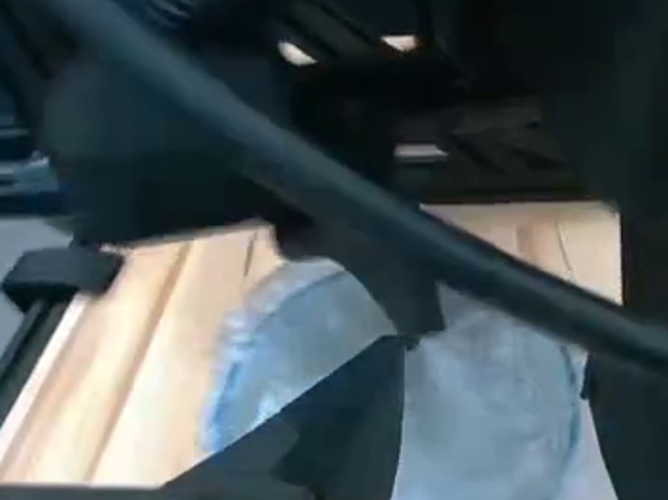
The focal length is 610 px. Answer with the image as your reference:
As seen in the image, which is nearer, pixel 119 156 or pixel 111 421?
pixel 119 156

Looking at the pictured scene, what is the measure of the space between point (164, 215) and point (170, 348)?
20.3 centimetres

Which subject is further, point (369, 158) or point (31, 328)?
point (31, 328)

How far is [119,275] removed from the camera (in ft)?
1.109

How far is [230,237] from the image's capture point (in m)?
0.340

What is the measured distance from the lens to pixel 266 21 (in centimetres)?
10.0

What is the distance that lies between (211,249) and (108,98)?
0.797 feet

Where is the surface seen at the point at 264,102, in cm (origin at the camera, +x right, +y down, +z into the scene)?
(-1.0, -2.2, 9.5)

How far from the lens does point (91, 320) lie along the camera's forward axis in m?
0.320

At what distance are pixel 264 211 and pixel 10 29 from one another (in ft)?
0.818

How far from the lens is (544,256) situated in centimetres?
28.2

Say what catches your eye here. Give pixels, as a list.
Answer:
- bubble wrap (473, 388)

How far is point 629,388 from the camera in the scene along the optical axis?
0.081 meters

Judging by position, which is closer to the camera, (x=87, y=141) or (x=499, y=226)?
(x=87, y=141)

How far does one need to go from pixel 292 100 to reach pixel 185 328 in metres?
0.218

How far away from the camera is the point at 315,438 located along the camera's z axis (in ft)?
0.222

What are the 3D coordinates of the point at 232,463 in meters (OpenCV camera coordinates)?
(-0.010, 0.021, 0.063)

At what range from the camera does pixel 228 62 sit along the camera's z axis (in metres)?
0.096
